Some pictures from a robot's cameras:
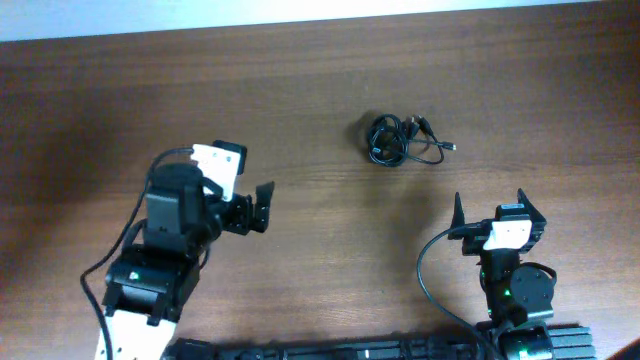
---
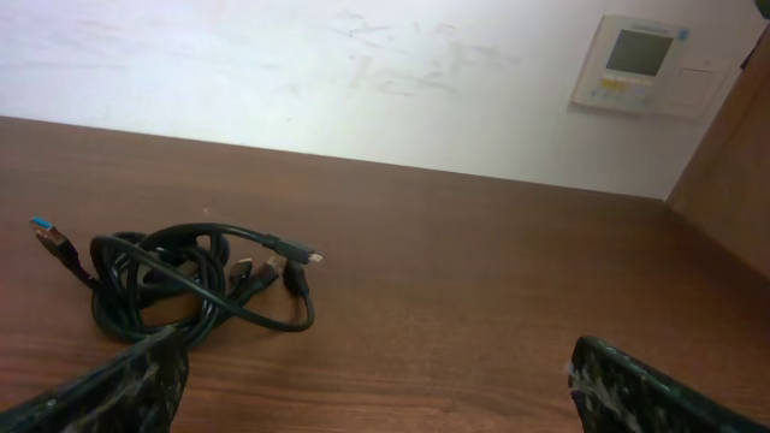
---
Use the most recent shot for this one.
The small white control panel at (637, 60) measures 122 millimetres across.
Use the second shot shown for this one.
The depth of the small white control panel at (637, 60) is 559 millimetres.
